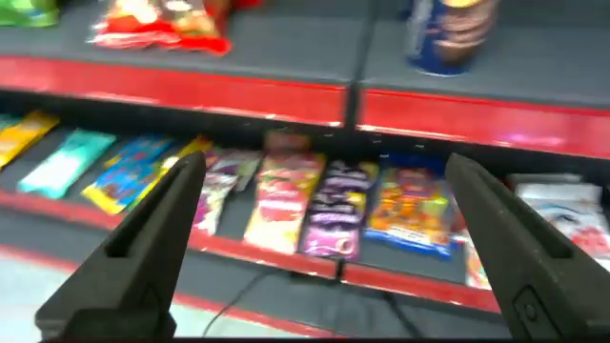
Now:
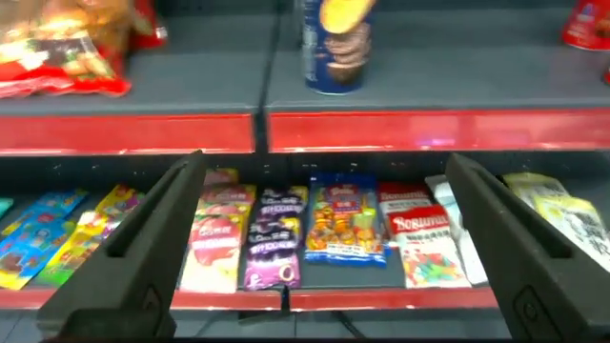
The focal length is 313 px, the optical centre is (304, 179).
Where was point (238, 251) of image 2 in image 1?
[301, 216]
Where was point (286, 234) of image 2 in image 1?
[350, 208]
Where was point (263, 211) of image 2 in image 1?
[329, 181]
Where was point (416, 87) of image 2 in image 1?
[534, 76]
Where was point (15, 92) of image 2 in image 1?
[132, 44]
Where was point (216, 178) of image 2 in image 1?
[288, 143]
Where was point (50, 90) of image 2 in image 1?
[161, 44]
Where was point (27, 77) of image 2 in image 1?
[143, 31]
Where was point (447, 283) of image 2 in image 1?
hidden
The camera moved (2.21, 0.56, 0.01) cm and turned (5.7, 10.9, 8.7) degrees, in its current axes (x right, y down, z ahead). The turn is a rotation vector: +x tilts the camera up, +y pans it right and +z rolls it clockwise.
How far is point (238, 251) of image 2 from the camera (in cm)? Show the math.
Same point in image 1: (301, 216)
Lens distortion: small
With the camera's turn undone = (301, 216) rotated by (-5.7, -10.9, -8.7) degrees = (249, 254)
Parallax in x = 249 - 238 = 11 px
Pixels from centre = 249 - 304 = -55 px
Depth = (focal length * move right - pixels from centre * move ahead) / parallax = (313 * 2.21 - (-55) * 0.01) / 11 = (691.73 - (-0.55)) / 11 = 692.28 / 11 = 62.9 cm
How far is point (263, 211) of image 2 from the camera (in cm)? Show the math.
Same point in image 1: (329, 181)
Lens distortion: small
With the camera's turn undone = (329, 181) rotated by (-5.7, -10.9, -8.7) degrees = (272, 213)
Parallax in x = 272 - 263 = 9 px, too small to triangulate
Depth ≈ 71.9 cm
